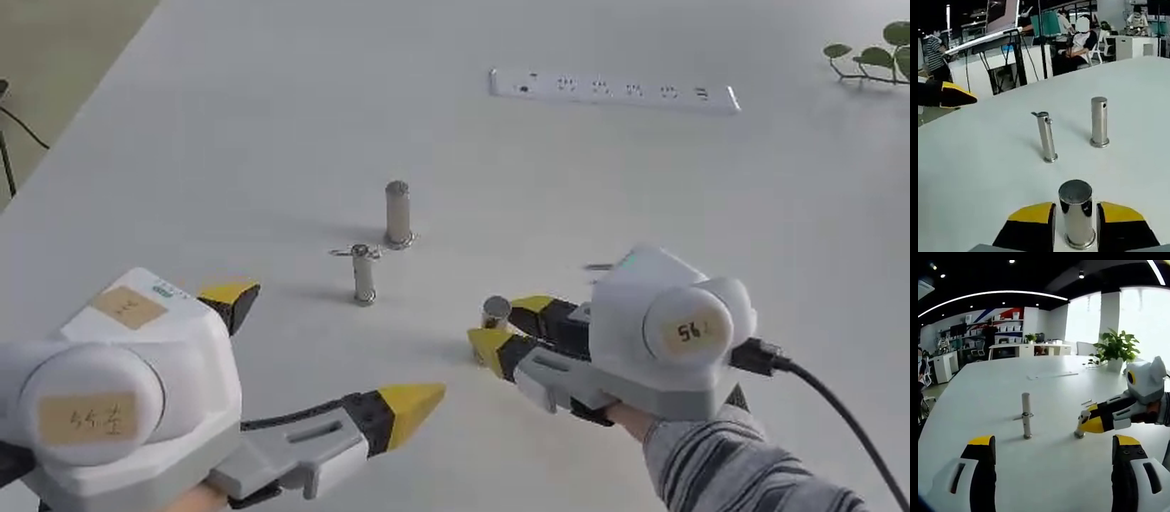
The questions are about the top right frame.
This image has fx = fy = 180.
Seen from the camera, the surface at [1003, 191] lies at a depth of 190 mm.
Seen from the camera, the surface at [1088, 231] lies at a depth of 110 mm.
Seen from the camera, the surface at [1050, 71] lies at a depth of 2243 mm.
Seen from the camera, the surface at [1019, 137] lies at a depth of 284 mm.
Seen from the camera, the surface at [1040, 62] lies at a depth of 2030 mm.
Seen from the camera, the surface at [1167, 45] lies at a depth of 3750 mm.
The vector from the surface at [1167, 45] to the surface at [1088, 231] has a length of 5365 mm.
